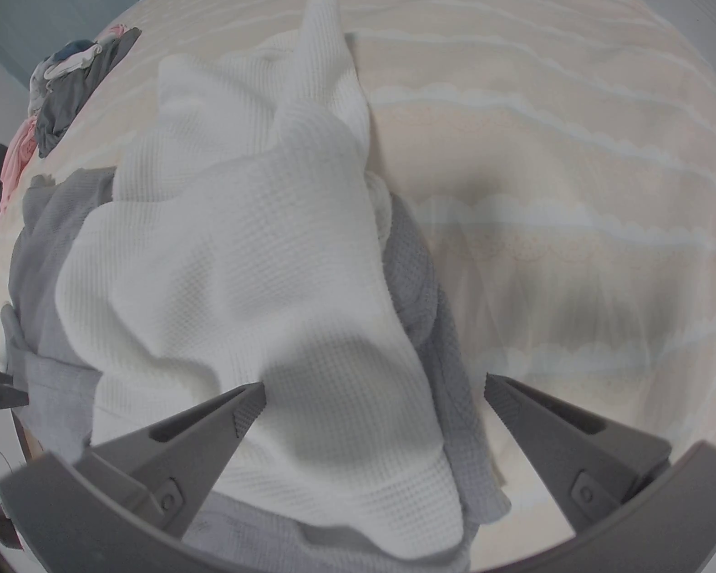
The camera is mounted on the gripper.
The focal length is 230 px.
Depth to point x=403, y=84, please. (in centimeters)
11.6 cm

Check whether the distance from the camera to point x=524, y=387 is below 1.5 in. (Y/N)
N

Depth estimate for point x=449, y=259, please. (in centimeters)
10.8 cm

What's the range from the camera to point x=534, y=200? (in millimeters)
101 mm

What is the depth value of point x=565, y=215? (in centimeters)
9.8 cm

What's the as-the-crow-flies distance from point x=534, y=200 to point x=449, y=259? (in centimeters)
6.0 cm

